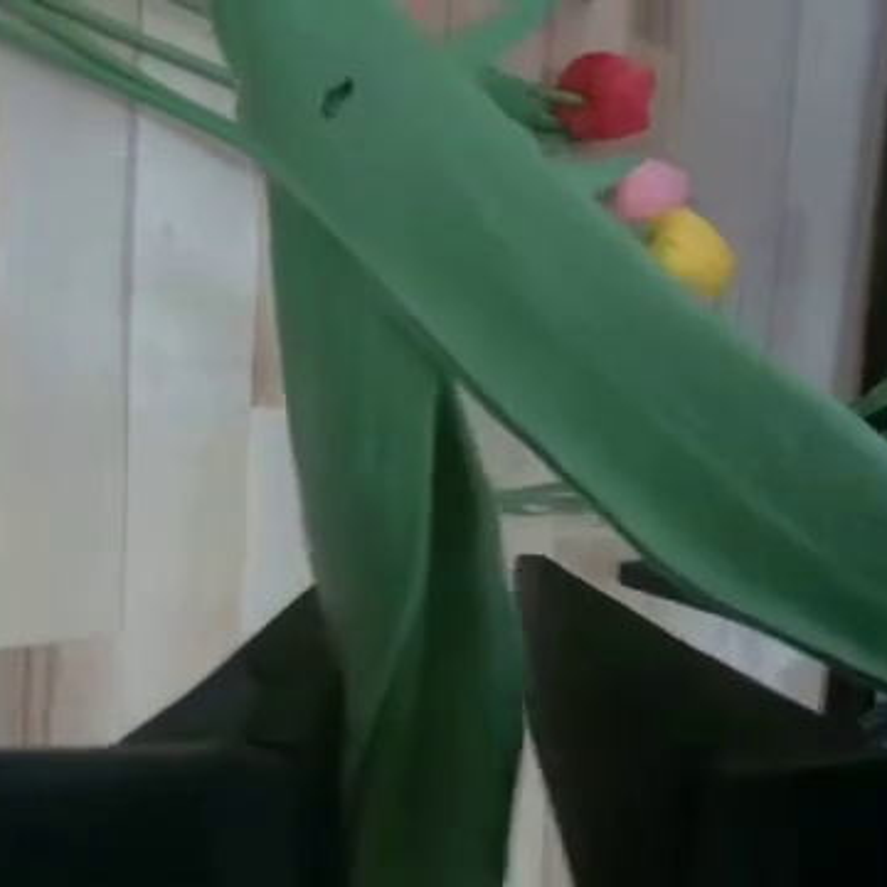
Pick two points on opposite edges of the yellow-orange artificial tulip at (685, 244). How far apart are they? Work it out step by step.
Physical span ≈ 4.1 cm
Opposite edges: (659, 218), (725, 284)
Span in pixels = √((725 − 659)² + (284 − 218)²) = 93 px
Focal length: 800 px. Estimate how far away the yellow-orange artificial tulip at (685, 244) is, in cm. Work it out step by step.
Depth = focal length × physical span ÷ span in pixels = 800 × 4.1 ÷ 93 = 35.3 cm
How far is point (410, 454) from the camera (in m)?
0.092
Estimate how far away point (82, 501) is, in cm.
26.3
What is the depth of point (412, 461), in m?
0.092
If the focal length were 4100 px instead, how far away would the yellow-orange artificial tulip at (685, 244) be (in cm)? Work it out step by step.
Depth = focal length × physical span ÷ span in pixels = 4100 × 4.1 ÷ 93 = 180.8 cm
